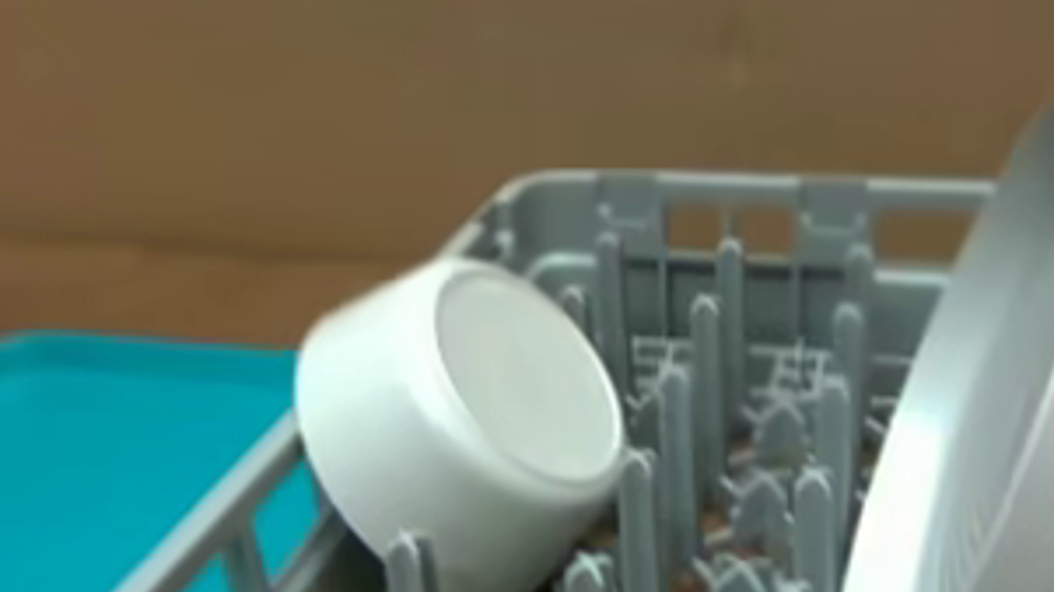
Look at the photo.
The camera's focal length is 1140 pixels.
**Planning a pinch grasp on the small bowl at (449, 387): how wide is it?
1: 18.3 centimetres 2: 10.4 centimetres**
2

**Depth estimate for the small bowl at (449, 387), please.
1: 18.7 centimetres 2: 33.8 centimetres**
2

